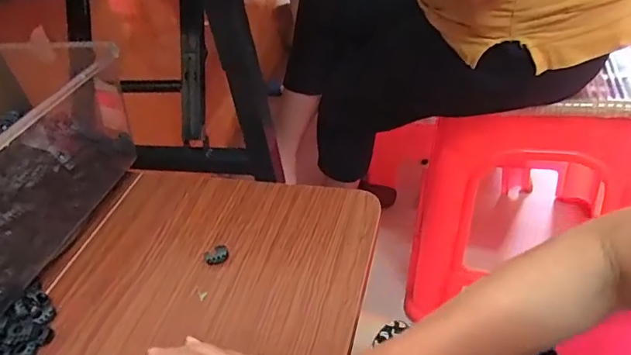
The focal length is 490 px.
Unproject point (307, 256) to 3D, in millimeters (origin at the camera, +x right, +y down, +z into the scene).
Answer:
(-8, 73, 451)

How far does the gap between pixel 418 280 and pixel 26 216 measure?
661 mm

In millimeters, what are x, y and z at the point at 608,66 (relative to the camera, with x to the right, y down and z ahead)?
(390, -148, 650)

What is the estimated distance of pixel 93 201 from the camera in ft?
1.652

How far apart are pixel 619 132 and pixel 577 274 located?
0.418 meters

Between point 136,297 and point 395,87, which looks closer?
point 136,297

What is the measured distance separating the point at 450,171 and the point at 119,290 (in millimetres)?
504

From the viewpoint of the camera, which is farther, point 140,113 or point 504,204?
point 504,204

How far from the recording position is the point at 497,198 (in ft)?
3.867

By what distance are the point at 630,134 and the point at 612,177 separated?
80mm

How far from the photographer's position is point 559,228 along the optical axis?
46.98 inches

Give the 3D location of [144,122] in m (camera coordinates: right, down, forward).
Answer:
(-0.230, -0.074, 0.656)

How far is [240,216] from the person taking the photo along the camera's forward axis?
0.501 metres

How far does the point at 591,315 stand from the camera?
13.15 inches

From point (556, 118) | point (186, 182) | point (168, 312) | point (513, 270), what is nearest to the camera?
point (513, 270)

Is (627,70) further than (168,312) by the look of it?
Yes

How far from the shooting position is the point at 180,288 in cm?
43.9

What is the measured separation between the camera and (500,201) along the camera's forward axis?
3.873ft

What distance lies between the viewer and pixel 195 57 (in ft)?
1.945

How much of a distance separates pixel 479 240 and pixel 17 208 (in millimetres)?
1076

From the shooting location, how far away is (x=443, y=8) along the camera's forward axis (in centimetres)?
59.2

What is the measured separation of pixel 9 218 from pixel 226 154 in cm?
26.4

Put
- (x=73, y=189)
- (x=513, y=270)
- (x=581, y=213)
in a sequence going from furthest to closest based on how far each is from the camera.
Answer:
(x=581, y=213), (x=73, y=189), (x=513, y=270)
